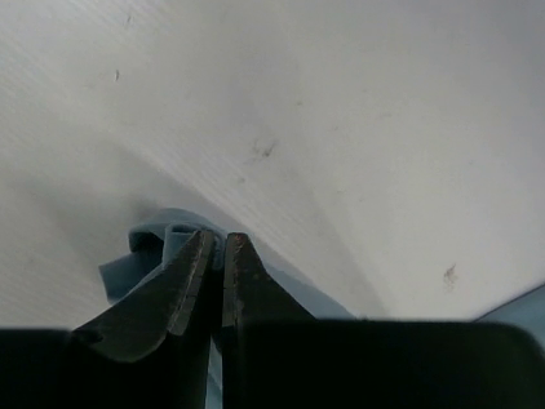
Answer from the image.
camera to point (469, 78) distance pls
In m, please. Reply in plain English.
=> From the viewpoint of this photo, point (469, 78) is 0.347 m away.
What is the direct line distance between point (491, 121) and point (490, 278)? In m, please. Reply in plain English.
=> Measured point to point, point (491, 121) and point (490, 278) are 0.129 m apart.
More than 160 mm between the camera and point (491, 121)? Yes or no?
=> yes
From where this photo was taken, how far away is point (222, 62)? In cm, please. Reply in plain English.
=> The distance from the camera to point (222, 62) is 26.6 cm.
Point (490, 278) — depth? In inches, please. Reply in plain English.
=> Looking through the camera, point (490, 278) is about 16.4 in away.
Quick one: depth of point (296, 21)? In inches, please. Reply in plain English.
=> Along the camera's viewing axis, point (296, 21) is 11.0 in out.
